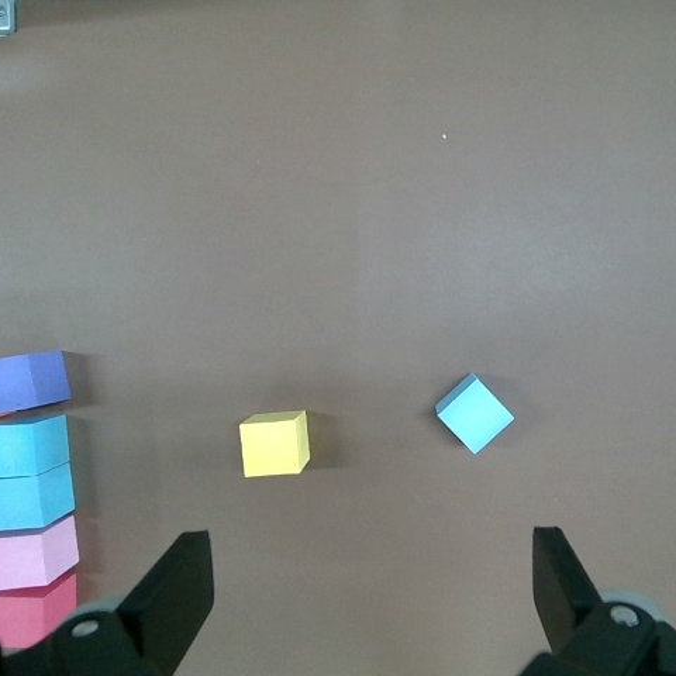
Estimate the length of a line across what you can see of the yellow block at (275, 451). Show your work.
True span ≈ 6.7 cm
Opposite edges: (272, 413), (277, 473)
Span in pixels = √((277 − 272)² + (473 − 413)²) = 60 px
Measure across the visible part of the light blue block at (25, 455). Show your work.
True span ≈ 6.2 cm
Opposite edges: (22, 420), (28, 475)
Span in pixels = √((28 − 22)² + (475 − 420)²) = 55 px
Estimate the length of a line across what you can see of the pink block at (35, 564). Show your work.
True span ≈ 6.6 cm
Opposite edges: (27, 530), (41, 586)
Span in pixels = √((41 − 27)² + (586 − 530)²) = 58 px
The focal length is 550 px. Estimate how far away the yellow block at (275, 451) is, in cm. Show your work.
Depth = focal length × true span / span in pixels = 550 × 6.7 / 60 = 61.4 cm
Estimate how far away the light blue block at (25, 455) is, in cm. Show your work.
Depth = focal length × true span / span in pixels = 550 × 6.2 / 55 = 62.0 cm
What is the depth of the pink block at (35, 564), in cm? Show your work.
Depth = focal length × true span / span in pixels = 550 × 6.6 / 58 = 62.6 cm
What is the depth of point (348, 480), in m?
0.660
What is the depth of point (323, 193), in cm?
63.9
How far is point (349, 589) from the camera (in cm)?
66.9
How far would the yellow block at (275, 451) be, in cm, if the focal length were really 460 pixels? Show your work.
Depth = focal length × true span / span in pixels = 460 × 6.7 / 60 = 51.4 cm
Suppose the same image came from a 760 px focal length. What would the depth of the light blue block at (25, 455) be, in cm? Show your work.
Depth = focal length × true span / span in pixels = 760 × 6.2 / 55 = 85.7 cm
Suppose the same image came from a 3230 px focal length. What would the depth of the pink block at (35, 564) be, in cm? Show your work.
Depth = focal length × true span / span in pixels = 3230 × 6.6 / 58 = 367.6 cm
